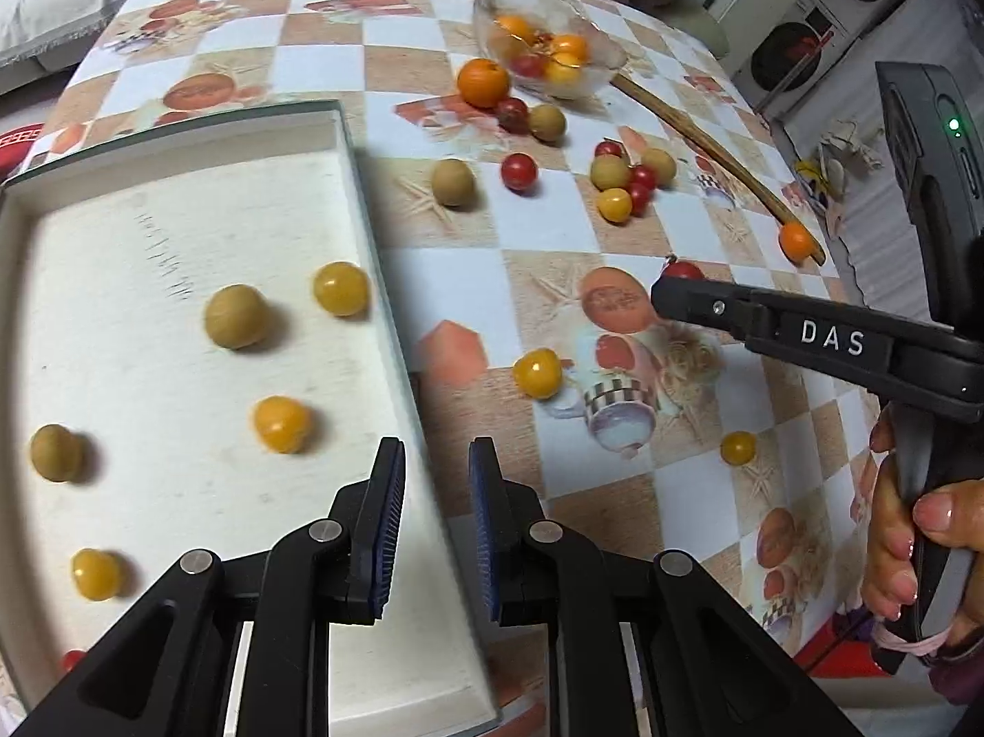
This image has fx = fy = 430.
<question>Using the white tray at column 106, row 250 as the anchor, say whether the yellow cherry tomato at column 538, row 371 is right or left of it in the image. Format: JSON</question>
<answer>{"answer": "right"}</answer>
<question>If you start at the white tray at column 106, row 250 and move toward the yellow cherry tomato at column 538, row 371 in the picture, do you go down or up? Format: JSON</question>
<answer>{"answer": "down"}</answer>
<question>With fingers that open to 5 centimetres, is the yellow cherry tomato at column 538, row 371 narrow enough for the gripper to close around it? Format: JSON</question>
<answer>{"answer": true}</answer>
